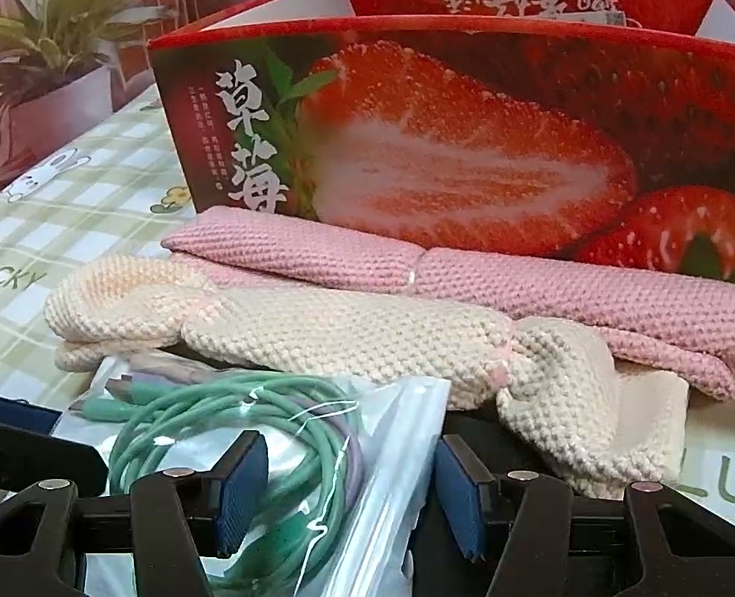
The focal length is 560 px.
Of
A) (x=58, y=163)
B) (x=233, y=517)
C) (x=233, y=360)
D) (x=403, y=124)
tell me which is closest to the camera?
(x=233, y=517)

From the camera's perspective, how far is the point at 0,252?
0.39 meters

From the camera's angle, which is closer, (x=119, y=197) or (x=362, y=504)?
(x=362, y=504)

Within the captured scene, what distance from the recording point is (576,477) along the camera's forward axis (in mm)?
156

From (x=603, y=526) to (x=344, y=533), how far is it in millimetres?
72

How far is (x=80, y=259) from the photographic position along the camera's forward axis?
355mm

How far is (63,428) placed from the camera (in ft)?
0.63

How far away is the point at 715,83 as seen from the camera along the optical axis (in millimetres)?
166

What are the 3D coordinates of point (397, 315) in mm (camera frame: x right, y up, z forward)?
(11, -6, 206)

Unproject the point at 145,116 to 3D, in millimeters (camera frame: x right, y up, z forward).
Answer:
(-244, 202, 576)

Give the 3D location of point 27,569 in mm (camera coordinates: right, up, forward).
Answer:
(-44, -35, 58)

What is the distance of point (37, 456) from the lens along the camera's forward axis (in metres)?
0.14

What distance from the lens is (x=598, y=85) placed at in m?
0.19

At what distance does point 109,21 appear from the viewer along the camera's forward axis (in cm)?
60.5

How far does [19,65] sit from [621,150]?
645 mm

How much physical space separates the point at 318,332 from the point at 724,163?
0.17m

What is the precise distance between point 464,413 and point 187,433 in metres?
0.09

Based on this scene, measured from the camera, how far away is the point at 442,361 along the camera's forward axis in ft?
0.63

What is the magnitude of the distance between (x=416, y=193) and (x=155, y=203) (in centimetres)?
23.1

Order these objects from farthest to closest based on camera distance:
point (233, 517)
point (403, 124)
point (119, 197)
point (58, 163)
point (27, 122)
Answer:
point (27, 122), point (58, 163), point (119, 197), point (403, 124), point (233, 517)

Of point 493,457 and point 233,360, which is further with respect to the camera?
point 233,360

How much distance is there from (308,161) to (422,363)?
0.13 metres

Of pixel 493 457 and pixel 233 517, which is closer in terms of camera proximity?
pixel 233 517
